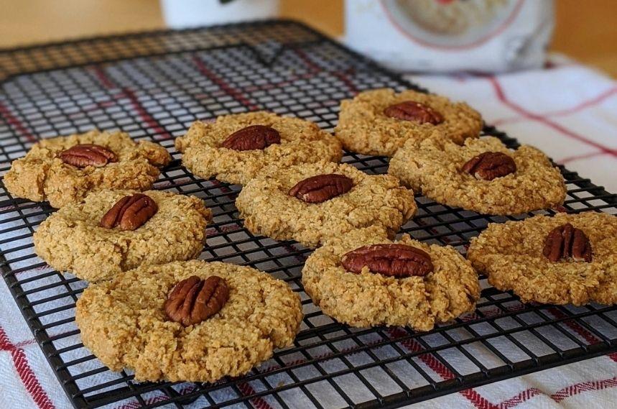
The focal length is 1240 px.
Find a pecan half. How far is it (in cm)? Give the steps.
Pixel: (389, 260)
Opposite edges: (342, 258), (432, 262)
Size in the image = sqrt((432 - 342)^2 + (262 - 258)^2) = 90 px
Physical size: about 3.1 cm
Distance from the camera = focal length * physical size / size in the image = 1240 * 3.1 / 90 = 42.7 cm
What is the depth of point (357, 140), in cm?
53.6
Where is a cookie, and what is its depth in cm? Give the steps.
Pixel: (196, 344)
Opposite edges: (77, 325), (302, 316)
Size in the image = sqrt((302 - 77)^2 + (325 - 316)^2) = 225 px
Physical size: about 7.3 cm
Distance from the camera = focal length * physical size / size in the image = 1240 * 7.3 / 225 = 40.2 cm
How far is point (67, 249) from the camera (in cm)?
44.6
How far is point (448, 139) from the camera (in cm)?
53.8
